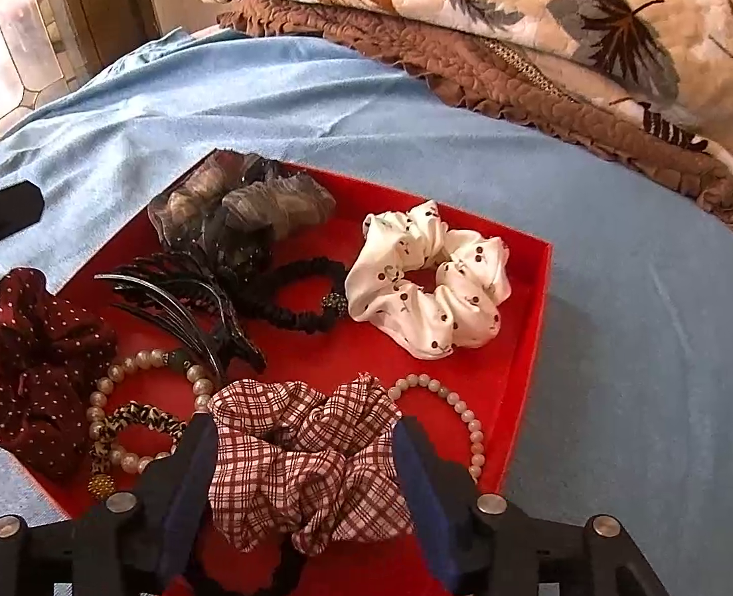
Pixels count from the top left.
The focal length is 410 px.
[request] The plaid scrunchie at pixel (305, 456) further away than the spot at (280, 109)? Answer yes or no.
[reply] No
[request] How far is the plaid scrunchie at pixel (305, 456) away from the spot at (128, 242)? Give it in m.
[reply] Best guess: 0.170 meters.
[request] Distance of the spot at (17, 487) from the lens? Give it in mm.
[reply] Close to 134 millimeters.
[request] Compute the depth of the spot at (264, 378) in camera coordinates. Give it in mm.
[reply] The camera is 189 millimeters from the spot at (264, 378).
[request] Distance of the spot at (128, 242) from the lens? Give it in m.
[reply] Its depth is about 0.214 meters.
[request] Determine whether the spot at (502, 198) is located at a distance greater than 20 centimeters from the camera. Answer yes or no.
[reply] Yes
